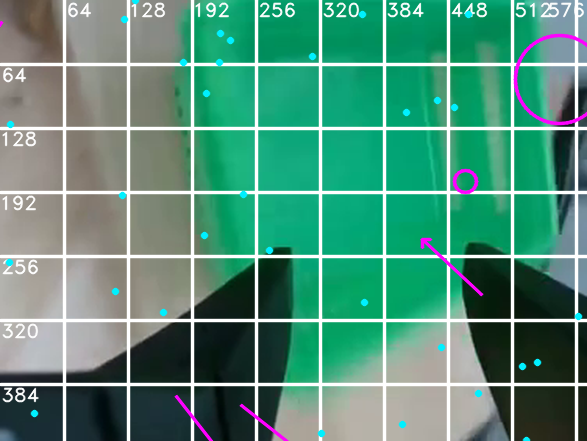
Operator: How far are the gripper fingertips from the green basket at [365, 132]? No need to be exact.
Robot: approx. 15 cm
